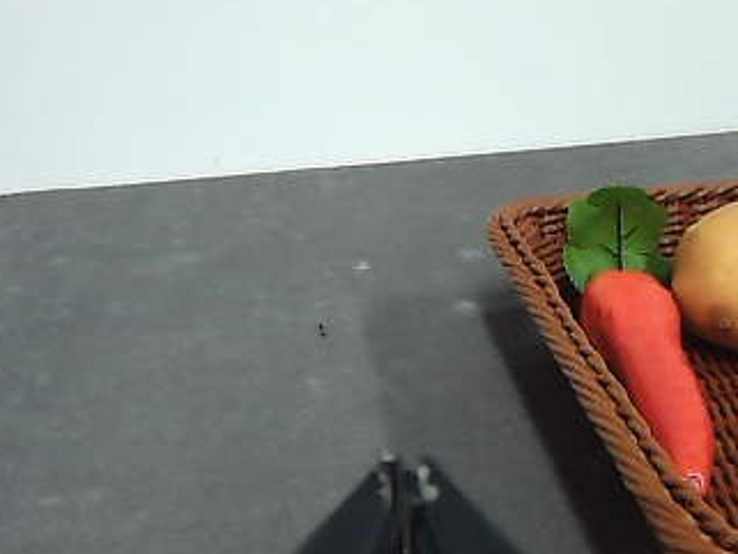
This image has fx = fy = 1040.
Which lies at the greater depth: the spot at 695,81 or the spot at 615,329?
The spot at 695,81.
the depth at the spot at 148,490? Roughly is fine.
413 mm.
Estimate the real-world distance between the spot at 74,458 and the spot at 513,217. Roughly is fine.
227 mm.
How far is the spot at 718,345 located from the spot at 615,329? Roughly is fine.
60 mm.
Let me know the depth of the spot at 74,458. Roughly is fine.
439 mm.
